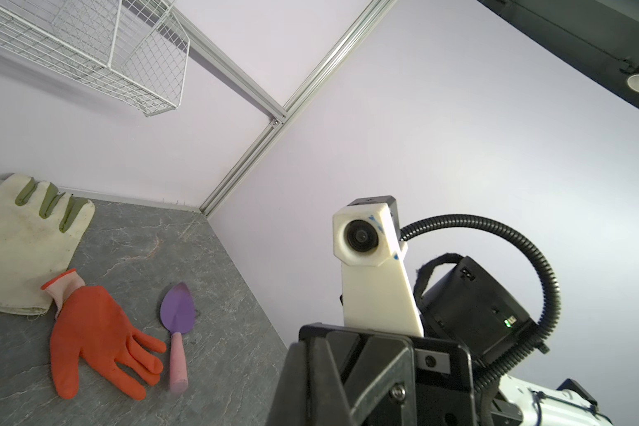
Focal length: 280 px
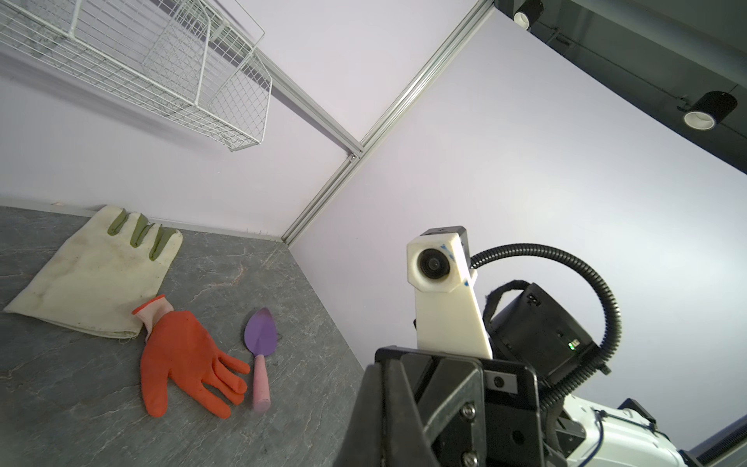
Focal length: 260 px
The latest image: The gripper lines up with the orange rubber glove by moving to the left.
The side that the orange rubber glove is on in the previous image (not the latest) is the left.
